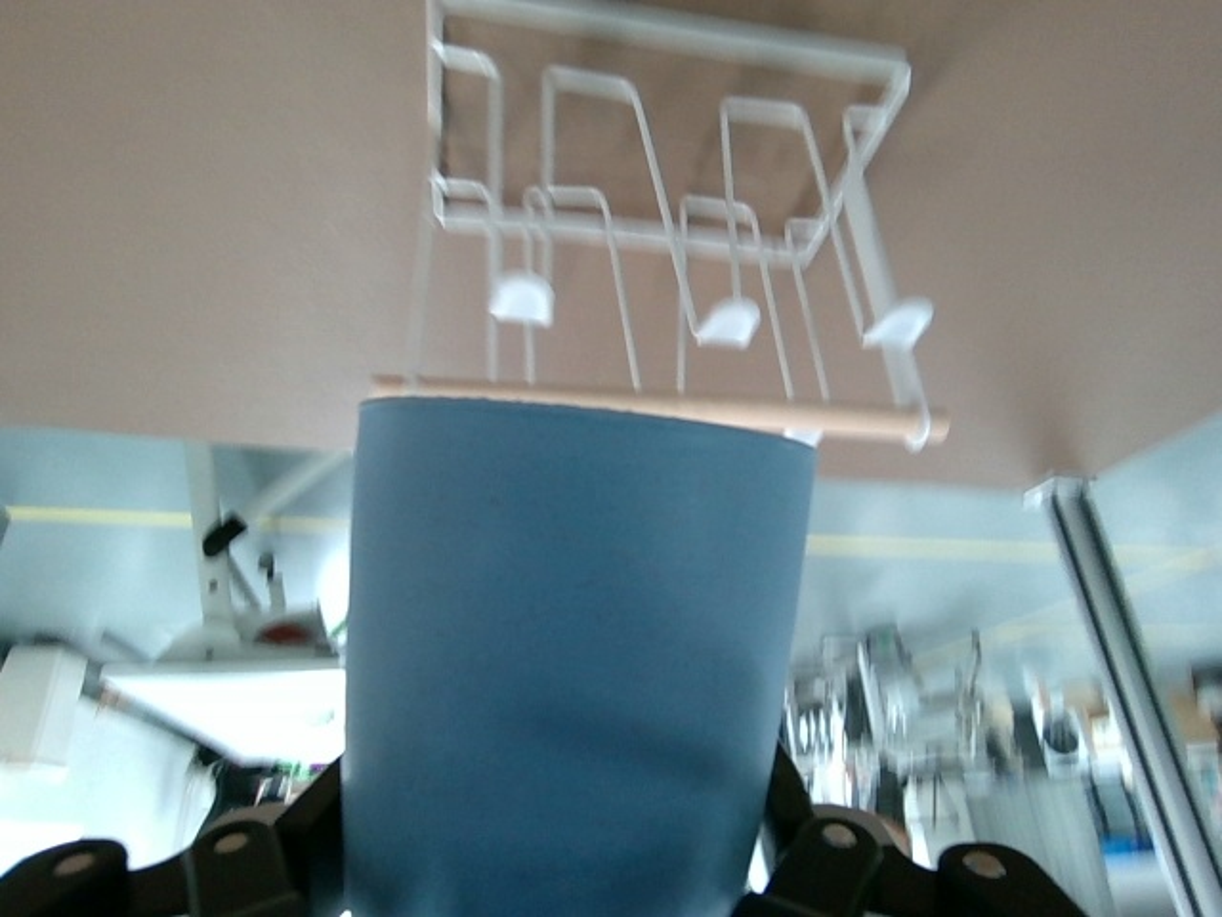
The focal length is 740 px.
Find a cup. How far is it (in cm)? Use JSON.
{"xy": [571, 648], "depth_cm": 9.3}
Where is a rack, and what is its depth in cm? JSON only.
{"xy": [669, 209], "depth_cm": 43.6}
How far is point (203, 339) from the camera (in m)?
0.52
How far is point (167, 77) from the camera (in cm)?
34.3
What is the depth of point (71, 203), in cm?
40.6
